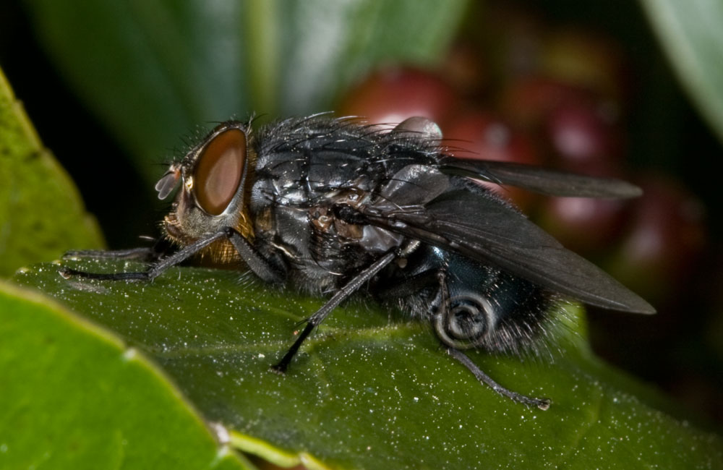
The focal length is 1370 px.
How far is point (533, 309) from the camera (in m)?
0.036
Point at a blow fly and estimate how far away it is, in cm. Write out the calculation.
Pixel: (384, 228)
Opposite edges: (163, 180), (653, 310)
Apparent size = sqrt((653 - 163)**2 + (310 - 180)**2) = 507 px
Real size ~ 1.3 cm
Distance from the camera = focal length * real size / apparent size = 1370 * 1.3 / 507 = 3.5 cm
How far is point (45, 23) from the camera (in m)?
0.045
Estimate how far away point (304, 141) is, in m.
0.036
